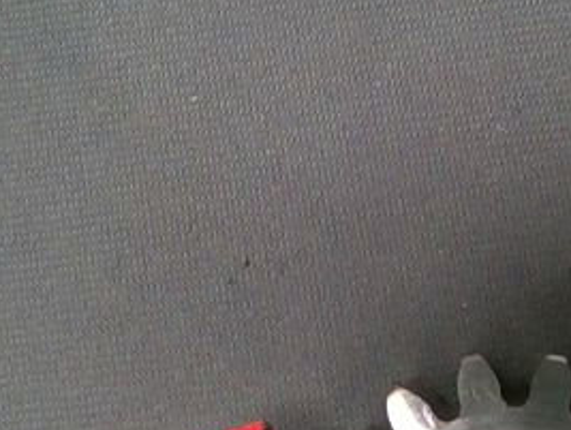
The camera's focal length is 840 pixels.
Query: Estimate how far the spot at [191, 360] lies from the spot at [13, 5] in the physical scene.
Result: 0.056m
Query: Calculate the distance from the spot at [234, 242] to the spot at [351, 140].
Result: 0.021m
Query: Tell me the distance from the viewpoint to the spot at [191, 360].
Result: 0.113m
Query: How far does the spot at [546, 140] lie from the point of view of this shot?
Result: 0.107m
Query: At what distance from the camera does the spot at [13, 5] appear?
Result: 0.126m
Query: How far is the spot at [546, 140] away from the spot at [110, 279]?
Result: 0.061m
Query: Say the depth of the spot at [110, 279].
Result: 0.117m
